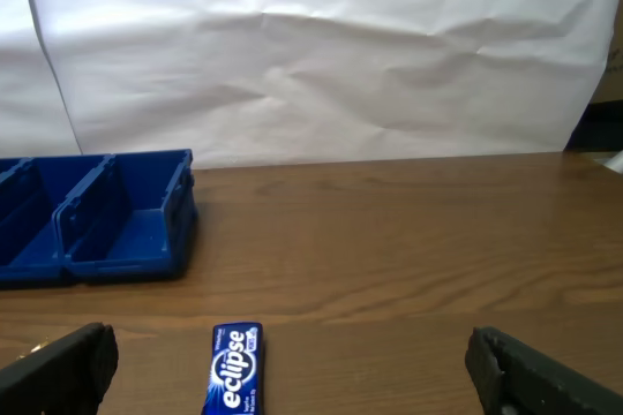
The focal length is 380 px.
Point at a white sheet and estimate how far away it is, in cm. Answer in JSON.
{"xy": [321, 80], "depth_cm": 55.5}
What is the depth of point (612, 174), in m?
0.566
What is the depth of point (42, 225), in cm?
46.3
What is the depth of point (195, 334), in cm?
31.8
